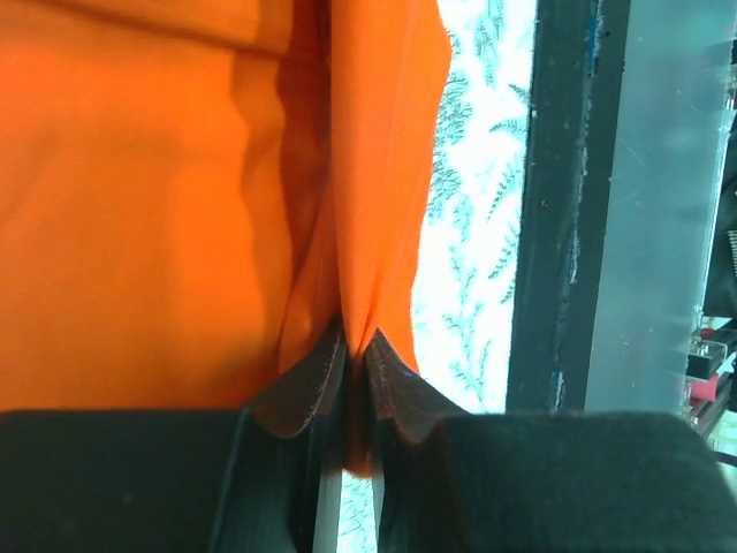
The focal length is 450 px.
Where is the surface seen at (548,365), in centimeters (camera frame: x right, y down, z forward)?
(12.5, 5.6, 29.7)

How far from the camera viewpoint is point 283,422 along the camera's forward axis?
0.072 m

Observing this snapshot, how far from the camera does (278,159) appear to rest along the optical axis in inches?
5.08

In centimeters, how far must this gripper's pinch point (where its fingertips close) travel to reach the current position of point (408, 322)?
3.4

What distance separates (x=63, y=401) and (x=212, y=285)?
4.3cm

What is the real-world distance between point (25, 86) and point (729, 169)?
0.977m

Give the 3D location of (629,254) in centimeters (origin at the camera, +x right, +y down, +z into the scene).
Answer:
(23.1, -2.3, 38.3)

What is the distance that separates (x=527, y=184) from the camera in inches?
9.94

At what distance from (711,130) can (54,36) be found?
2.243ft

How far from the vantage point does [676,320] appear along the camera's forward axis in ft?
1.796

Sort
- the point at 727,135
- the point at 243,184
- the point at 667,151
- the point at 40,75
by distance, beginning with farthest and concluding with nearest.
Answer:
1. the point at 727,135
2. the point at 667,151
3. the point at 243,184
4. the point at 40,75

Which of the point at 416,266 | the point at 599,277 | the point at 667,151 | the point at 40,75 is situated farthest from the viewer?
the point at 667,151

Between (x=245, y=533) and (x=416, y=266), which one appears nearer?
(x=245, y=533)

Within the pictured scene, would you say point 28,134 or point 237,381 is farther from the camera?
point 237,381

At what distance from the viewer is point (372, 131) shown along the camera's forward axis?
123mm

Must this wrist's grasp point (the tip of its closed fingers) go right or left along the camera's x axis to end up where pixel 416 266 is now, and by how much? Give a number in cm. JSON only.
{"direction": "right", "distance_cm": 2.4}

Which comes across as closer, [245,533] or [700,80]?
[245,533]

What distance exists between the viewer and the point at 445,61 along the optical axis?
160mm

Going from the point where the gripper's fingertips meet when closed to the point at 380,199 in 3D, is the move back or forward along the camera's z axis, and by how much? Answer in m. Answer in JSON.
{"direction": "back", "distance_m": 0.023}

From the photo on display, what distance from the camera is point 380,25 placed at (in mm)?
120

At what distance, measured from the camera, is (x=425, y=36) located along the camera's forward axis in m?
0.146

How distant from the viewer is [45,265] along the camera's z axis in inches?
3.73

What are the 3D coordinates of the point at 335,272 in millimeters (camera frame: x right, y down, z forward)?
(-7, -2, 132)

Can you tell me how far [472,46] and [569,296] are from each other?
0.591 ft

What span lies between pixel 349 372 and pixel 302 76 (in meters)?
0.084

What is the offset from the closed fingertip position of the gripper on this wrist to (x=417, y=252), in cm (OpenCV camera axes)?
(2.4, -2.9, 2.5)

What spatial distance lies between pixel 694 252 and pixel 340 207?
0.627m
